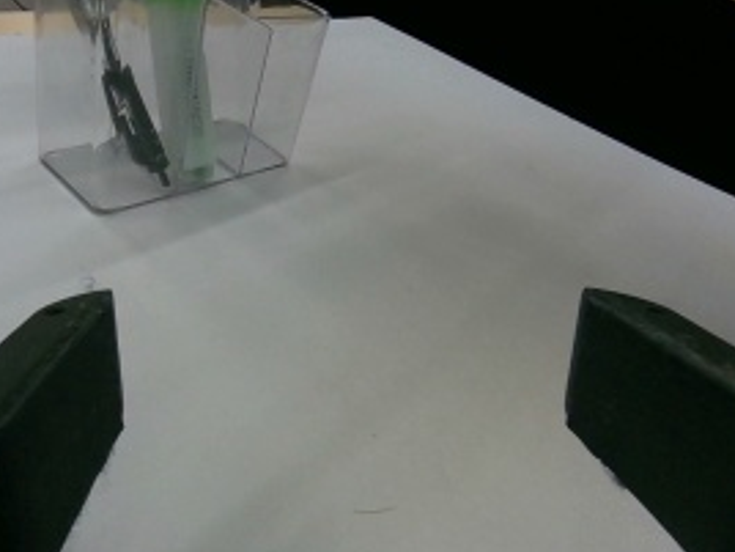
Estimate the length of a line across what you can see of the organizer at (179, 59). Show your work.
Real span ≈ 13.1 cm
Edges: (37, 82), (308, 82)
Apparent span = 308 − 37 = 271 px
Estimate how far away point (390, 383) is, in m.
0.231
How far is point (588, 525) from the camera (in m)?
0.200
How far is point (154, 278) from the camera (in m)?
0.244
